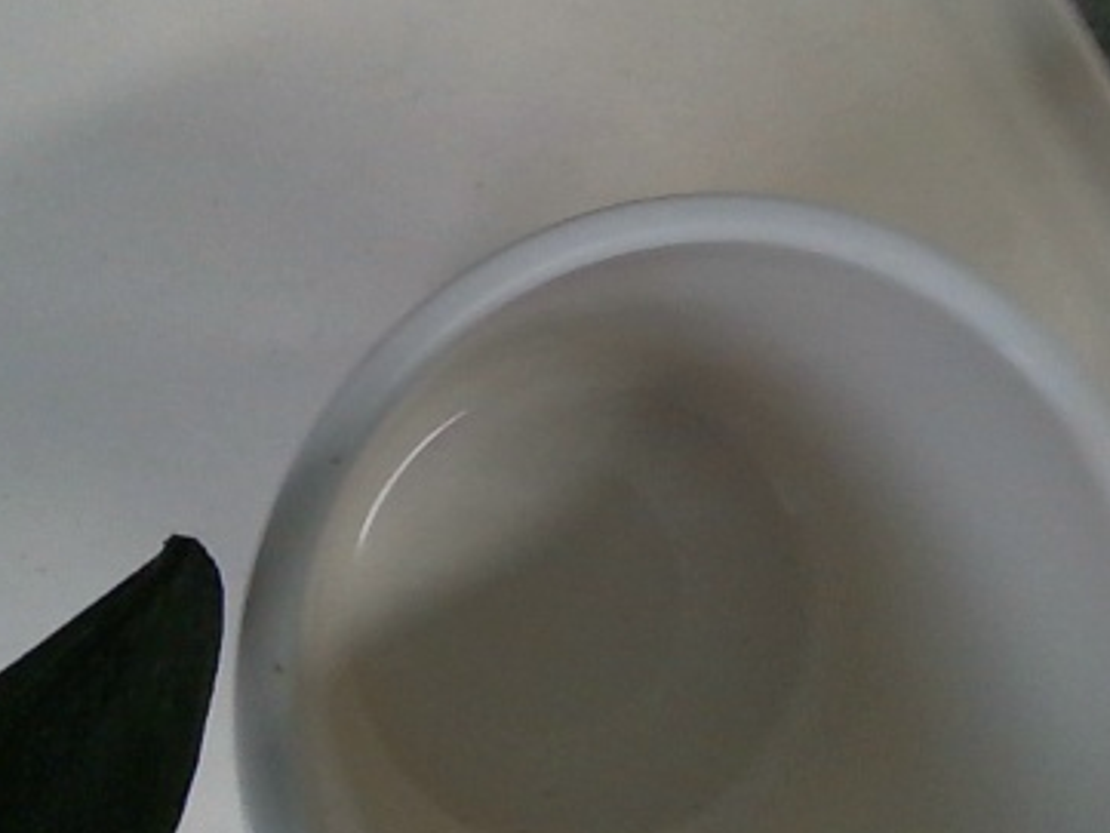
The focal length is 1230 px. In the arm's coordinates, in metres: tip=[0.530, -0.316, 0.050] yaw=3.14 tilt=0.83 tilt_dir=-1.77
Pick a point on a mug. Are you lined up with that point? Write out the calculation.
Mug: at (717, 659)
Where the gripper would land if it went straight down: (516, 636)
Error right in the image ≈ 0.031 m
Error up in the image ≈ -0.003 m
Image right, in the arm's axes = (cos(yaw), sin(yaw)) = (cos(3.14), sin(3.14)) = (-1.000, 0.002)
Image up, in the arm's axes = (-sin(yaw), cos(yaw)) = (-0.002, -1.000)
Move = error right * image right + error up * image up = 0.031 * (-1.000, 0.002) + (-0.003) * (-0.002, -1.000) = (-0.031, 0.003) m
Goal = tip + move = (0.530, -0.316) + (-0.031, 0.003) = (0.499, -0.313) m
Length of the move = sqrt((-0.031)^2 + 0.003^2) = 0.031 m
Lined up (within 0.02 m)? 0.031 >= 0.02, so no
